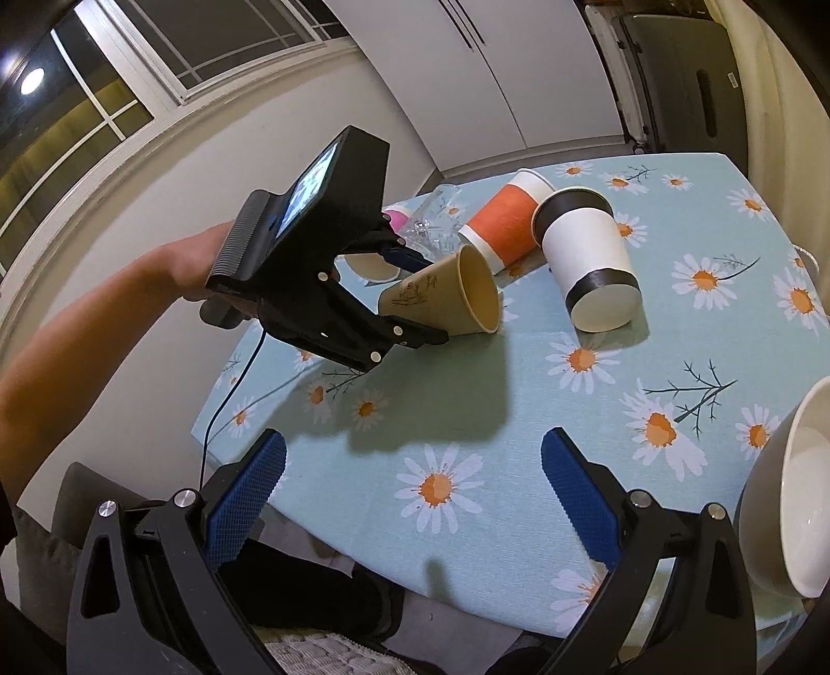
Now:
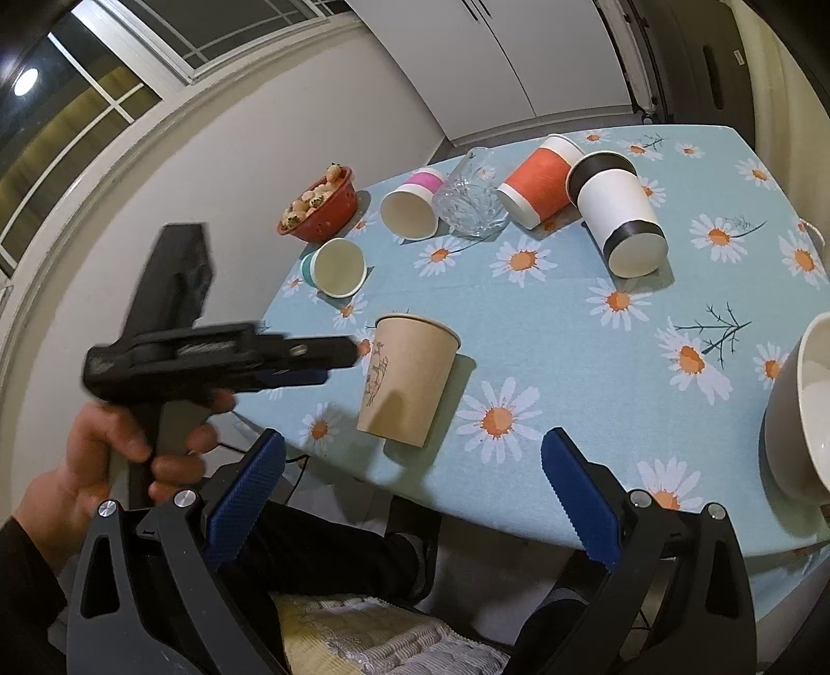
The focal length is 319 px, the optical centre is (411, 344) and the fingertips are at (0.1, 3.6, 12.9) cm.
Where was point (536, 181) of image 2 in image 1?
[500, 223]
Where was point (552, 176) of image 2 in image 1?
[518, 216]
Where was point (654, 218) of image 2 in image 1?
[627, 265]
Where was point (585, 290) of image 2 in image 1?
[546, 346]
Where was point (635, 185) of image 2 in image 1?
[608, 226]
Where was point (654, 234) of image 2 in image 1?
[624, 285]
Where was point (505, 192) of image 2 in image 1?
[465, 235]
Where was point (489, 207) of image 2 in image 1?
[451, 251]
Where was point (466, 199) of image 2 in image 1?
[425, 242]
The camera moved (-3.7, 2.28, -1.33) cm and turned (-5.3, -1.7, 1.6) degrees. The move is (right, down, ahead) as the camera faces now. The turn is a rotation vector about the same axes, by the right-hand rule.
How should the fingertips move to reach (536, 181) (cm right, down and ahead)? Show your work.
In image 1: (500, 223)
Lens distortion: too large to triangulate
Estimated depth ≈ 25.5 cm
Right of the camera ≈ 11.8 cm
Down from the camera ≈ -15.3 cm
Offset = (right, down, depth) − fingertips = (11.8, -15.3, 25.5) − (0.1, 3.6, 12.9) = (11.7, -18.9, 12.6) cm
If I closed now, would that point be between the fingertips? no
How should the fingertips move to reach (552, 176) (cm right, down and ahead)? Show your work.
In image 1: (518, 216)
Lens distortion: too large to triangulate
Estimated depth ≈ 24.8 cm
Right of the camera ≈ 13.3 cm
Down from the camera ≈ -15.9 cm
Offset = (right, down, depth) − fingertips = (13.3, -15.9, 24.8) − (0.1, 3.6, 12.9) = (13.2, -19.5, 11.9) cm
If I closed now, would that point be between the fingertips? no
